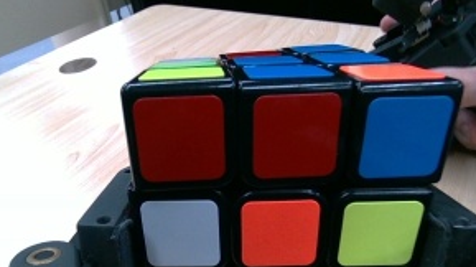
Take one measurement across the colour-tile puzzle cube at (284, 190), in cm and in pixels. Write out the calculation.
True size: about 6.3 cm
Opposite edges: (131, 194), (429, 187)
Apparent size = sqrt((429 - 131)^2 + (194 - 187)^2) = 298 px
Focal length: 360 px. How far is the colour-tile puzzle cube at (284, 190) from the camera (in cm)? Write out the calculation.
Depth = focal length * true size / apparent size = 360 * 6.3 / 298 = 7.6 cm
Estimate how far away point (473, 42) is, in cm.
20.1
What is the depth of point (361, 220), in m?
0.08
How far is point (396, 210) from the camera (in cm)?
7.5
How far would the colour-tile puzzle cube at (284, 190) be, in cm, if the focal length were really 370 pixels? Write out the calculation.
Depth = focal length * true size / apparent size = 370 * 6.3 / 298 = 7.8 cm
